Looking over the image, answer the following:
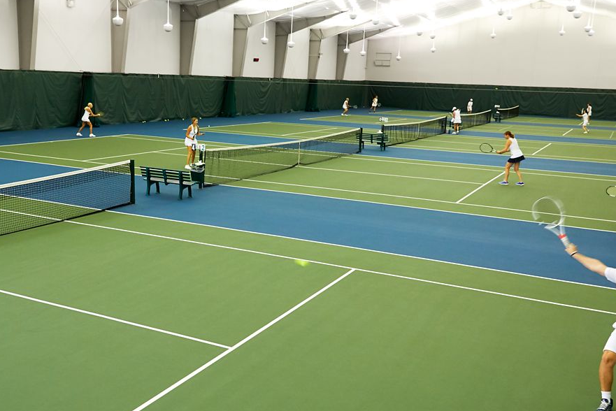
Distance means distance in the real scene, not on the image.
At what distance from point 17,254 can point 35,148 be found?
1420 cm

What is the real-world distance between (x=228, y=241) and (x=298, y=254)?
1.40 m

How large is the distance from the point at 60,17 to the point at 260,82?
55.2ft

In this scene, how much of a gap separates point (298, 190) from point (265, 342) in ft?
33.1

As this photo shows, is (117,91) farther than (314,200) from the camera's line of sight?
Yes

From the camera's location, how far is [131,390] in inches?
236

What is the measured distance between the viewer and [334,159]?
24.2 meters

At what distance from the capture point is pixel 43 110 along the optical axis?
99.1ft

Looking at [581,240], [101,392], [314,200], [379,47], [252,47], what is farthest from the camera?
[379,47]

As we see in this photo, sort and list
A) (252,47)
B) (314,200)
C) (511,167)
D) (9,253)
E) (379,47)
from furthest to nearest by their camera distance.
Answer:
(379,47)
(252,47)
(511,167)
(314,200)
(9,253)

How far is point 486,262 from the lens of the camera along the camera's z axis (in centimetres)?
1120

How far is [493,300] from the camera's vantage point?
9.23m

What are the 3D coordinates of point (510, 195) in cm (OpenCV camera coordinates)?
(522, -24, 1797)

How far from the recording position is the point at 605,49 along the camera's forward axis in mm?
55641

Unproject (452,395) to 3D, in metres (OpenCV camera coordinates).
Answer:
(1.36, 1.79, 6.36)

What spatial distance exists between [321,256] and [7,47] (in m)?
24.5

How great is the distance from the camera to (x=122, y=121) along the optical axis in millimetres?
34712

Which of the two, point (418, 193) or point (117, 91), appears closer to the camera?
point (418, 193)

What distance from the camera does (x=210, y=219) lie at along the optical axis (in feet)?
44.0

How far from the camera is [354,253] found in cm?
1132

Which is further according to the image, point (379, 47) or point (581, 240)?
point (379, 47)

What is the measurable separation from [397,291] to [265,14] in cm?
3918

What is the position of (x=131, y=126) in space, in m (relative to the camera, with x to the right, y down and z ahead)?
(-8.96, -3.99, 33.62)
